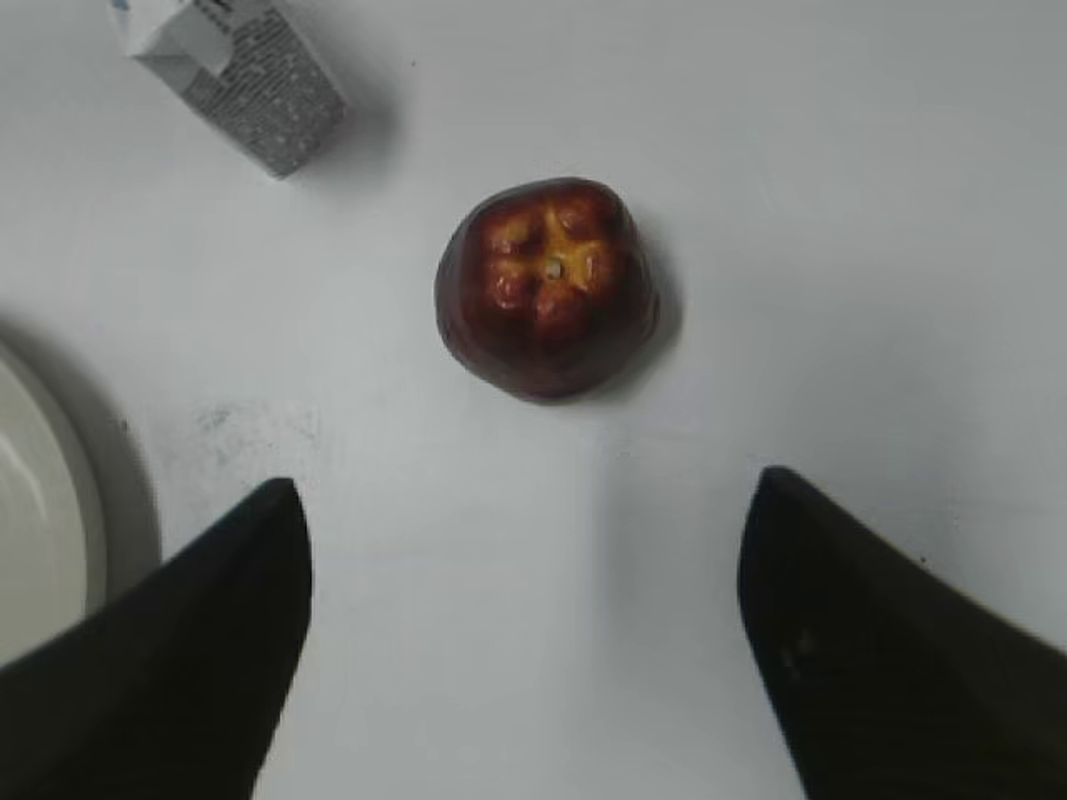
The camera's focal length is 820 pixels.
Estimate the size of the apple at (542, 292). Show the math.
Physical size ≈ 6.0 cm
Opposite edges: (437, 325), (645, 260)
Size in pixels = √((645 - 437)² + (325 - 260)²) = 218 px
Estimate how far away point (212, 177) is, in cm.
28.6
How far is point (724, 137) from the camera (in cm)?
27.1
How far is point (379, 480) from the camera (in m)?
0.279
